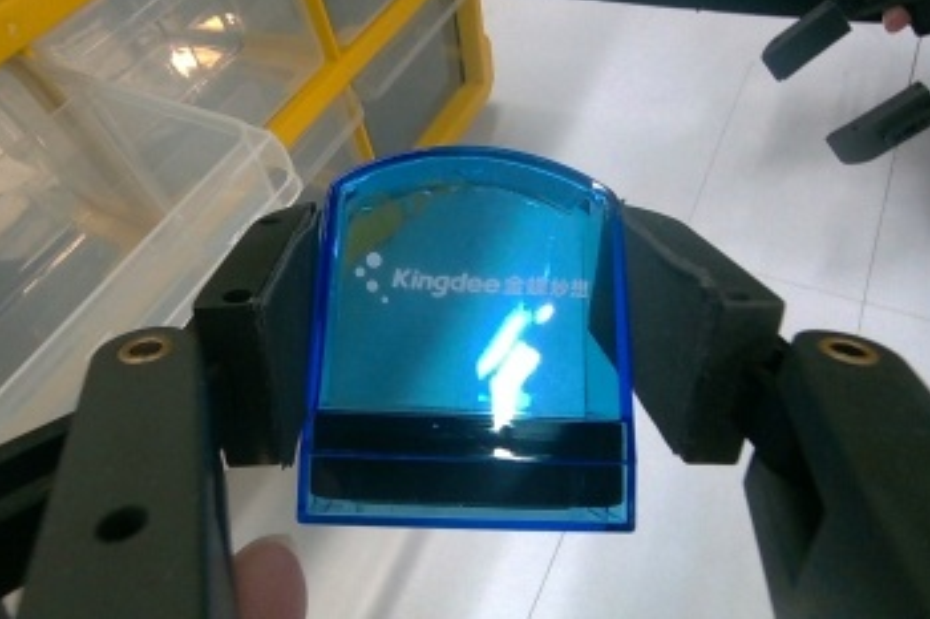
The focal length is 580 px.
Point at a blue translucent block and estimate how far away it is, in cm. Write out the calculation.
Location: (468, 426)
Edge pixels: (465, 524), (475, 150)
Size in the image = √((475 − 465)² + (524 − 150)²) = 374 px
Real size ≈ 6.3 cm
Distance from the camera = focal length × real size ÷ size in the image = 580 × 6.3 ÷ 374 = 9.8 cm
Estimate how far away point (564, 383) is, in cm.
9.4
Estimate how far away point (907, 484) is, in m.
0.05
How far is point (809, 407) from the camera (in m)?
0.07
